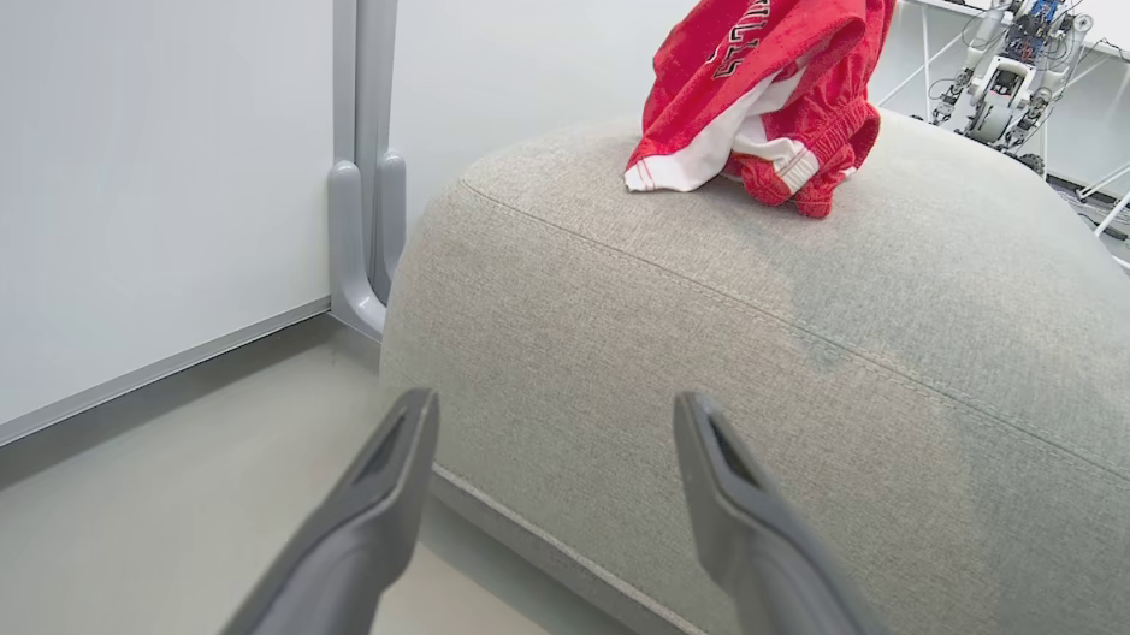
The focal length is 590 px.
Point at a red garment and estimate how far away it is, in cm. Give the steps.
Location: (759, 112)
Opposite edges: (655, 61), (867, 92)
Size in the image = sqrt((867 - 655)^2 + (92 - 61)^2) = 214 px
Actual size: about 13.8 cm
Depth = focal length * actual size / size in the image = 590 * 13.8 / 214 = 38.0 cm
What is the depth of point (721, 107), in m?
0.35
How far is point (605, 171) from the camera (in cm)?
39.8
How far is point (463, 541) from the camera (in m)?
0.56
